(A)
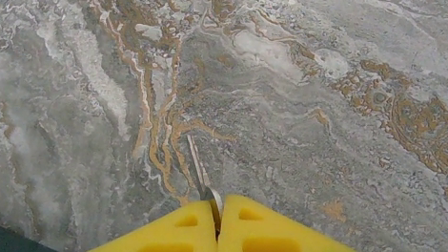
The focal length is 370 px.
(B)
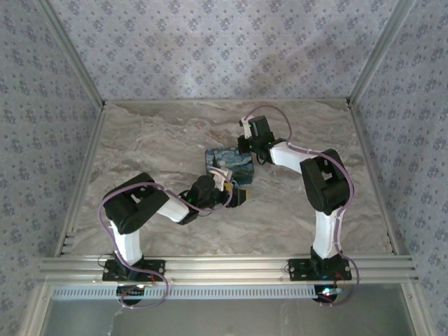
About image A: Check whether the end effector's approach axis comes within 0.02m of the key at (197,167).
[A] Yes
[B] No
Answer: B
